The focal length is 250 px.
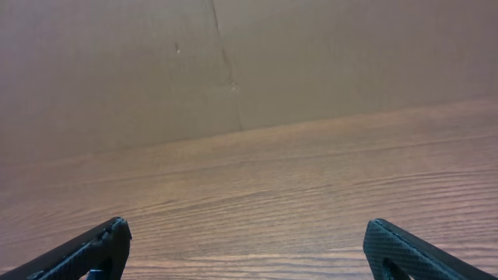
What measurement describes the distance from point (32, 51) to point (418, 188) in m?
0.831

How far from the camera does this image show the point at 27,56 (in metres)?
0.598

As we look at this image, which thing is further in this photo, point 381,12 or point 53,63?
point 53,63

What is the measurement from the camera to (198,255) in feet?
1.048

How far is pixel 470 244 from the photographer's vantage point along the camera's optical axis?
26.1cm

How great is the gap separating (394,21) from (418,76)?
0.439 feet

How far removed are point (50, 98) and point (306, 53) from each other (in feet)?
2.132

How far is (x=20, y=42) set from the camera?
1.917ft

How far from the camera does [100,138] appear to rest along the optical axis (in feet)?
2.272

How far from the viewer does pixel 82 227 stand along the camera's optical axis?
0.422 metres

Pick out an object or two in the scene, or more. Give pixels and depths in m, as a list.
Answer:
- brown wall [232, 63]: 0.570 m

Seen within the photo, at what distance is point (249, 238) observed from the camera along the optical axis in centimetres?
32.9

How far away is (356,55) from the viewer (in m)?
0.542

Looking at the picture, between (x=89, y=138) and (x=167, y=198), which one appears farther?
(x=89, y=138)

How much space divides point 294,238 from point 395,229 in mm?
253

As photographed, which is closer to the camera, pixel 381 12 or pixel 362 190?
pixel 362 190

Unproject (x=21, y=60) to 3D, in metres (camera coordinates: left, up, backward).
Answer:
(0.544, 0.190, -0.603)

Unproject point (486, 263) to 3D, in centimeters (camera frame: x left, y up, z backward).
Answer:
(-23.1, -12.0, -24.2)
